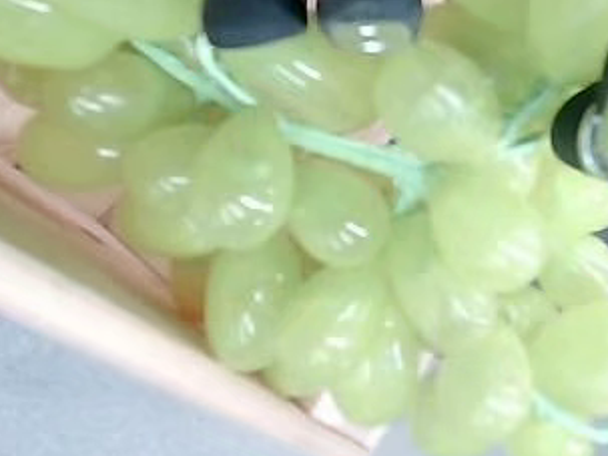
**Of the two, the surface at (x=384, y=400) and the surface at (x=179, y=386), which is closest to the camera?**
The nearer one is the surface at (x=384, y=400).

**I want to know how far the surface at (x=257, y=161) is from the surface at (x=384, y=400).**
Just about 0.058 m.

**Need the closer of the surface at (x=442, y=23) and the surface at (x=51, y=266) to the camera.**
The surface at (x=442, y=23) is closer to the camera.

